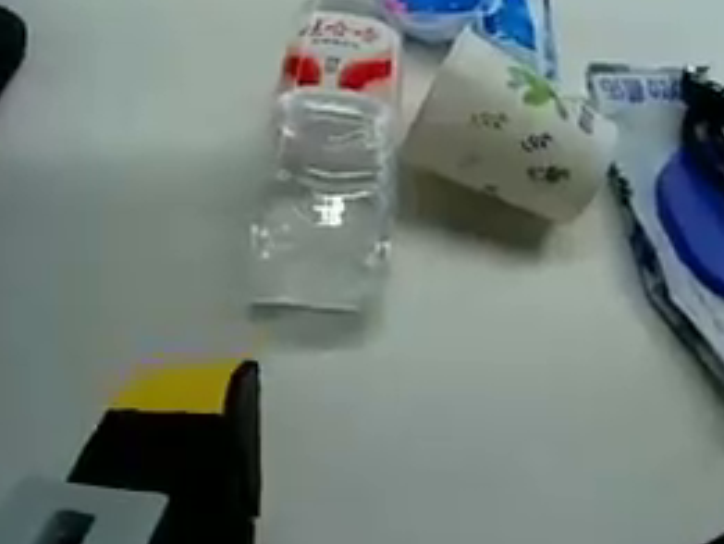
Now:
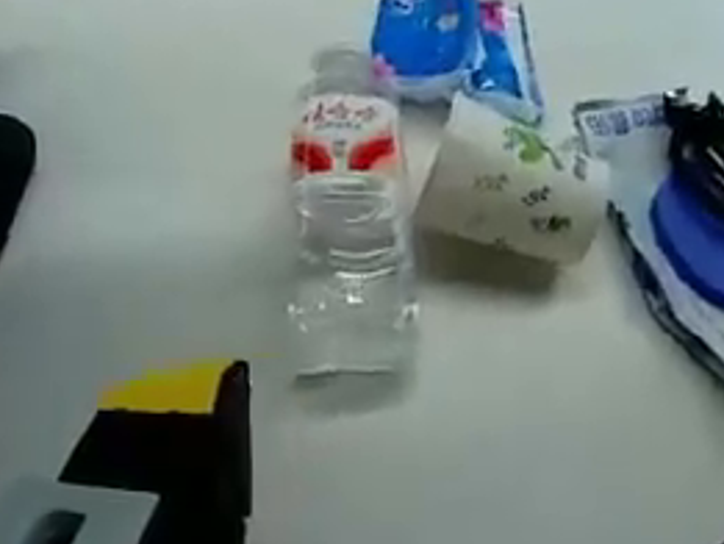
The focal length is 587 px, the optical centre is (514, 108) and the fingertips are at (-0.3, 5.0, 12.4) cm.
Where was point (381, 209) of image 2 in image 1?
[367, 134]
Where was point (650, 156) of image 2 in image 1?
[662, 128]
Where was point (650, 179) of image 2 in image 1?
[659, 150]
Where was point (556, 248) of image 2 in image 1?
[551, 203]
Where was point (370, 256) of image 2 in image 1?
[348, 178]
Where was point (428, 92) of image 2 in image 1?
[436, 33]
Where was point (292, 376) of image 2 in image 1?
[247, 304]
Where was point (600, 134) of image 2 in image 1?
[613, 98]
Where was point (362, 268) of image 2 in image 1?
[337, 189]
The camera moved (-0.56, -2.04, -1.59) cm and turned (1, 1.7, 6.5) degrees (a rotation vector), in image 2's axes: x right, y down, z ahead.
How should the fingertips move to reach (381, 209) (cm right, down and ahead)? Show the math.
Same point in image 1: (367, 134)
Lens distortion: small
With the camera's turn undone = (367, 134) rotated by (-1, -1.7, -6.5) degrees = (353, 162)
Parallax in y = 162 - 209 = -47 px
Pixels from centre = 162 - 108 = 54 px
Depth = (focal length * move down - pixels from centre * move ahead) / parallax = (587 * (-2.04) - 54 * (-1.59)) / (-47) = (-1197.48 - (-85.86)) / (-47) = -1111.62 / (-47) = 23.7 cm
Right of the camera ≈ -5.5 cm
Down from the camera ≈ 4.2 cm
Offset = (right, down, depth) - fingertips = (-5.5, 4.2, 23.7) - (-0.3, 5.0, 12.4) = (-5.2, -0.8, 11.3) cm
Would closing now pinch that exact spot? no
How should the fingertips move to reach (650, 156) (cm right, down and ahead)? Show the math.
Same point in image 1: (662, 128)
Lens distortion: small
With the camera's turn undone = (662, 128) rotated by (-1, -1.7, -6.5) degrees = (646, 122)
Parallax in y = 122 - 156 = -34 px
Pixels from centre = 122 - 108 = 14 px
Depth = (focal length * move down - pixels from centre * move ahead) / parallax = (587 * (-2.04) - 14 * (-1.59)) / (-34) = (-1197.48 - (-22.26)) / (-34) = -1175.22 / (-34) = 34.6 cm
Right of the camera ≈ 8.2 cm
Down from the camera ≈ 2.9 cm
Offset = (right, down, depth) - fingertips = (8.2, 2.9, 34.6) - (-0.3, 5.0, 12.4) = (8.5, -2.1, 22.2) cm
Would closing now pinch that exact spot? no
